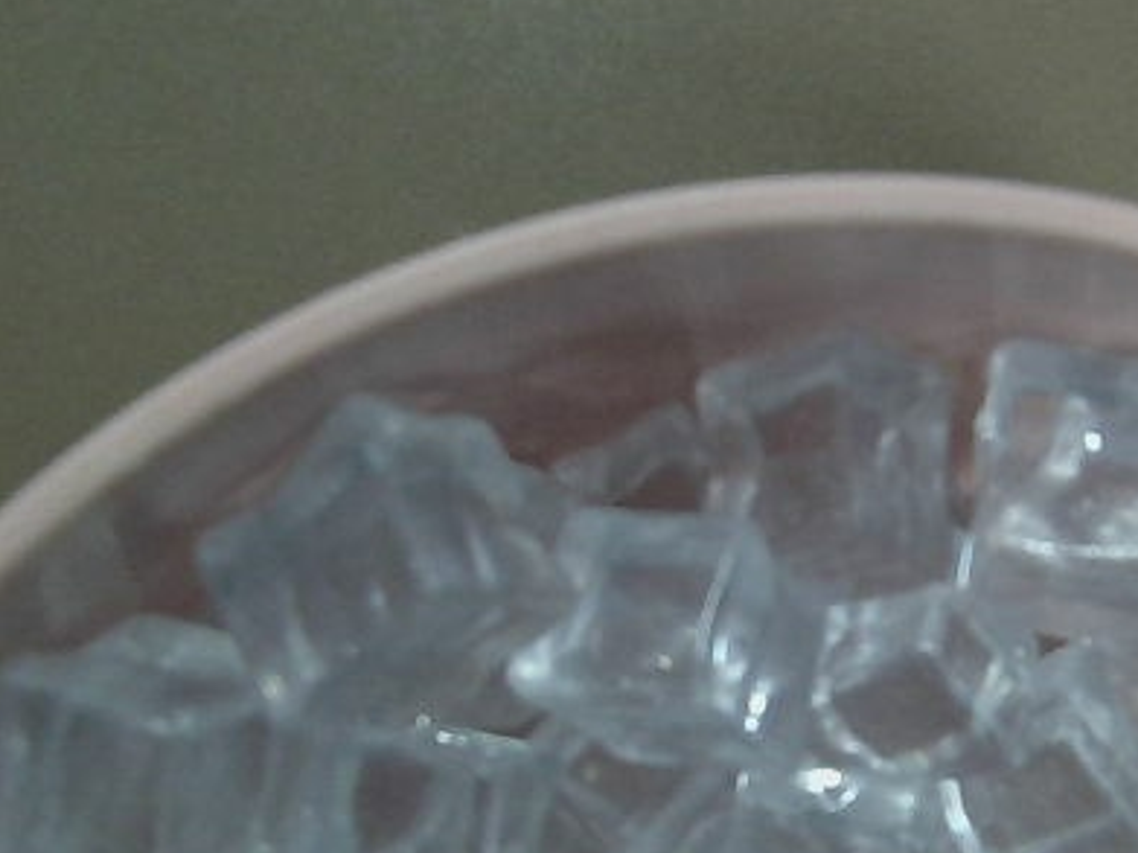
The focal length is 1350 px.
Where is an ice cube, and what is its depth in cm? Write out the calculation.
Position in the image: (830, 426)
Edge pixels: (714, 464), (947, 464)
Size in pixels = 947 - 714 = 233 px
True size ≈ 2.4 cm
Distance from the camera = focal length × true size / size in pixels = 1350 × 2.4 / 233 = 13.9 cm
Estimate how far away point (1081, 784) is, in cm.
15.2
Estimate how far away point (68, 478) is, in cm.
9.6
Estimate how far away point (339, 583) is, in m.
0.117
